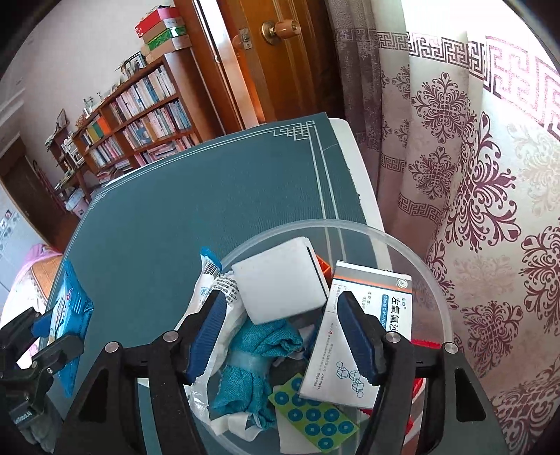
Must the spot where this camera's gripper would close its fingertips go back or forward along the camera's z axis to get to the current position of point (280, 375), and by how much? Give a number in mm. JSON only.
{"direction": "forward", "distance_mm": 20}

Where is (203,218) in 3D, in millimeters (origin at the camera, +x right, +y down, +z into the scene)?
(-113, -26, 299)

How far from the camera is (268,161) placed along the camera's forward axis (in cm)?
34.1

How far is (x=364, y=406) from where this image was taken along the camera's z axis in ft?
0.279

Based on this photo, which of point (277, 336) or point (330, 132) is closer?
point (277, 336)

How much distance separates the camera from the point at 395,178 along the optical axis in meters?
0.620

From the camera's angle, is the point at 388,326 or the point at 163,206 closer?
the point at 388,326

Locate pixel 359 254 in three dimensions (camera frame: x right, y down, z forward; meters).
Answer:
(0.078, 0.017, 0.202)

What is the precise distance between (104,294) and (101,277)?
49 millimetres

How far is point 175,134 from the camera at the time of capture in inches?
46.42

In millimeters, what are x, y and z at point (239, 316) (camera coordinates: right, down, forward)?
(-31, 60, 150)

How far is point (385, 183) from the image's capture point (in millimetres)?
673

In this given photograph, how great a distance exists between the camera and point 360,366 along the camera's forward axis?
0.073 meters

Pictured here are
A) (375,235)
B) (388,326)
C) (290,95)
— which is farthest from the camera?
(290,95)

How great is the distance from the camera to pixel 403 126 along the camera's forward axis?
18.97 inches

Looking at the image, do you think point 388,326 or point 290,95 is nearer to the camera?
point 388,326

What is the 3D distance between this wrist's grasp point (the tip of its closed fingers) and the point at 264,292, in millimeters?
15

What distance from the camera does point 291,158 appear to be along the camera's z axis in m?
0.332

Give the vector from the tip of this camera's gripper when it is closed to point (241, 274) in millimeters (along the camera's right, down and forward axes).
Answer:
(-28, -11, 14)

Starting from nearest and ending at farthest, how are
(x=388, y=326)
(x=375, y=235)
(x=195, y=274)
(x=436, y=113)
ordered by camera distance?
(x=388, y=326) < (x=375, y=235) < (x=195, y=274) < (x=436, y=113)

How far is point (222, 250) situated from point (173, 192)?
0.200 m

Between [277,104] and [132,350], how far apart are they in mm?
552

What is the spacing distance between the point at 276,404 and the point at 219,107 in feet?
4.790

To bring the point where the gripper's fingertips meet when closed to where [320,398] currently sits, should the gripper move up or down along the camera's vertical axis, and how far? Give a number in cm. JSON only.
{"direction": "down", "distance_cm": 5.4}

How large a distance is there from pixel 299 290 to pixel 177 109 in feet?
4.522

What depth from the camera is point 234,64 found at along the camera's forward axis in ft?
3.434

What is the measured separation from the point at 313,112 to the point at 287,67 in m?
0.199
